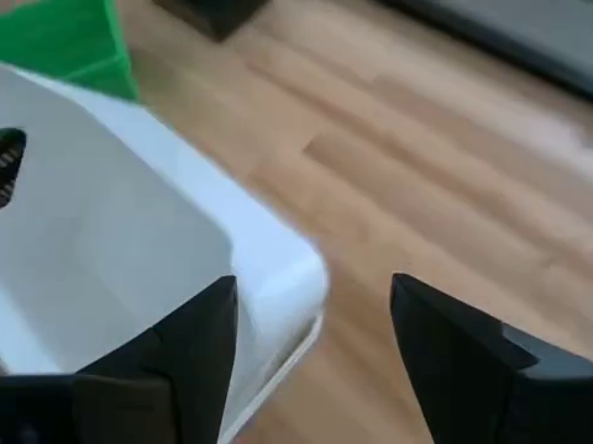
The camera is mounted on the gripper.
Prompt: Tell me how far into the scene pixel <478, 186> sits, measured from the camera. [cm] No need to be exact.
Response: 34

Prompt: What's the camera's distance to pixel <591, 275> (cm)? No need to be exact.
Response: 30

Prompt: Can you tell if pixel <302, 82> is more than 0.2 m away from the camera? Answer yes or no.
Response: Yes

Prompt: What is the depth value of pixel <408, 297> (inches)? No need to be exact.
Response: 4

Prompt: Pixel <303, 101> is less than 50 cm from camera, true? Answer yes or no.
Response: Yes

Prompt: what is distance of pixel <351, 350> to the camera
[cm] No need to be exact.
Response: 30

